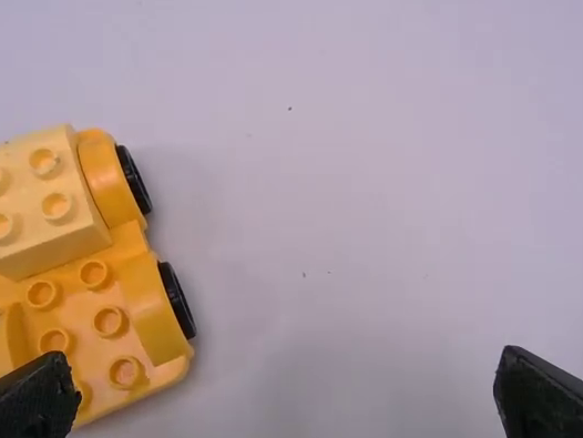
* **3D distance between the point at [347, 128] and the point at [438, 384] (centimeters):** 10.8
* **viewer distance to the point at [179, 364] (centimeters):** 13.1
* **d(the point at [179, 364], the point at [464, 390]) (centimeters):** 9.8
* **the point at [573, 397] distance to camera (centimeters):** 7.1
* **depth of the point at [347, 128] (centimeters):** 19.0
